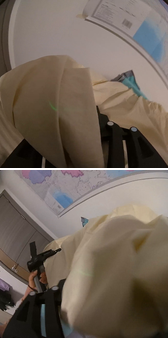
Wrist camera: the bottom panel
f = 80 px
Estimate depth: pixel column 89, row 196. Report lengths in millimetres. Answer in JSON.

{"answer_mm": 215}

How much distance separates the camera from pixel column 78, row 207? Report lengths in millimetres. Answer in JSON.

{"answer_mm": 307}

Between pixel column 48, row 243 and pixel column 96, row 214, what's closest to the camera? Answer in JSON.

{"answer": "pixel column 96, row 214"}

